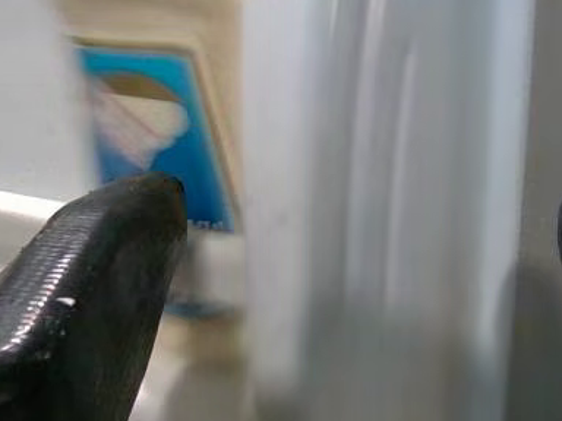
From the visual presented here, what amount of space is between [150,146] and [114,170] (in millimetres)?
10

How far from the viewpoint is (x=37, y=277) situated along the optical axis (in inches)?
2.70

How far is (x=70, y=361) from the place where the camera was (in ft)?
0.22

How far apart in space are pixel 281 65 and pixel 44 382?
53 millimetres

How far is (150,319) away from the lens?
85mm

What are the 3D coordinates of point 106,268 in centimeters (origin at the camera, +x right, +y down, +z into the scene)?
(-2.0, 0.7, 7.2)

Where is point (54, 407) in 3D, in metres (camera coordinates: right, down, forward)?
(-0.023, 0.020, 0.065)

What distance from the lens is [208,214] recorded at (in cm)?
11.1

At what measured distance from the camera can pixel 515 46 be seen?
114mm

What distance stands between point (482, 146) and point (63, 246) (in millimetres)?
81

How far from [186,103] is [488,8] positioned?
0.195 ft

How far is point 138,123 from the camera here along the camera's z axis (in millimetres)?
115

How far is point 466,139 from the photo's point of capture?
11.4 centimetres

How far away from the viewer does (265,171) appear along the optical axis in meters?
0.10

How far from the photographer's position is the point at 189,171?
11.1 cm

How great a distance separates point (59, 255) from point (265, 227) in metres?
0.04

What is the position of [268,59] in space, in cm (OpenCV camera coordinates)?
(-0.2, -2.3, 9.1)
